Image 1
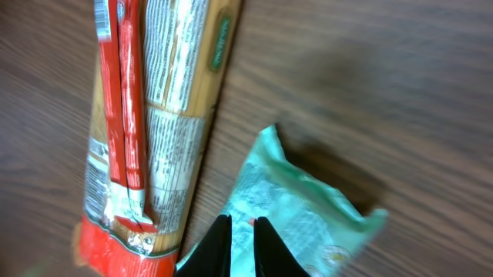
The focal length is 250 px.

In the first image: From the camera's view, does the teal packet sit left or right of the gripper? Right.
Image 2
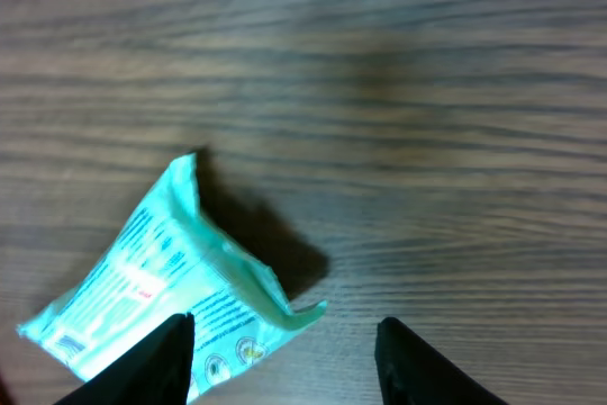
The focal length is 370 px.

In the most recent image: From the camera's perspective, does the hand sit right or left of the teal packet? Right.
